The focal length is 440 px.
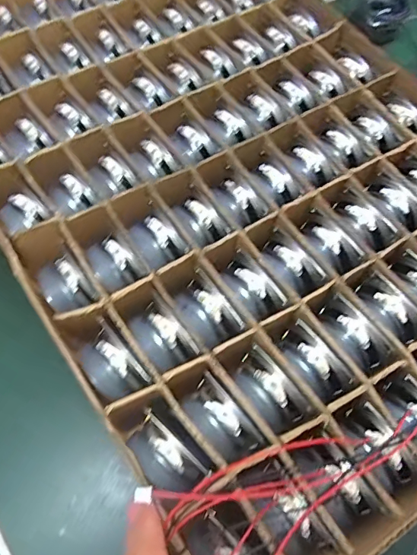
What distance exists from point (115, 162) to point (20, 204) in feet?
0.207

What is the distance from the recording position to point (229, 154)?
28.7 centimetres

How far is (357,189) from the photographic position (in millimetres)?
286

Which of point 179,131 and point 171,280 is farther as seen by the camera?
point 179,131

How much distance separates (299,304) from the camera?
241 millimetres

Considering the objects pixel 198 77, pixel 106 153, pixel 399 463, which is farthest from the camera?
pixel 198 77

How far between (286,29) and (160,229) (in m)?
0.202

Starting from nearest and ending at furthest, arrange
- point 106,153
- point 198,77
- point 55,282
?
point 55,282 < point 106,153 < point 198,77

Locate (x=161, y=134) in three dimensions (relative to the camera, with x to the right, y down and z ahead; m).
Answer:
(-0.031, -0.089, 0.292)

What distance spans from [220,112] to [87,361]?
0.622ft

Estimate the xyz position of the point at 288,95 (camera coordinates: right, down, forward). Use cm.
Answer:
(5.6, -12.6, 33.1)

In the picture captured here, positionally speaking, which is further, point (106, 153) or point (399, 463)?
point (106, 153)

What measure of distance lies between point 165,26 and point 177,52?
0.043 meters

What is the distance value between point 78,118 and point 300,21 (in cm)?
19.6

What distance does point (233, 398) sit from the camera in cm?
21.4

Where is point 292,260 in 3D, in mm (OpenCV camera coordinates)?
(48, -7, 262)

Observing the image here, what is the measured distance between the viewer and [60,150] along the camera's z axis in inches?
10.97

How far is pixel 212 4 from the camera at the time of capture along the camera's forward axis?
36.6cm

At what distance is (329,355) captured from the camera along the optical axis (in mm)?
233

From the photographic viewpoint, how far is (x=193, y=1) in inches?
14.73

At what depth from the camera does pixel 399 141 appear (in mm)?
316

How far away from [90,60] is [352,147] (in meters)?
0.191
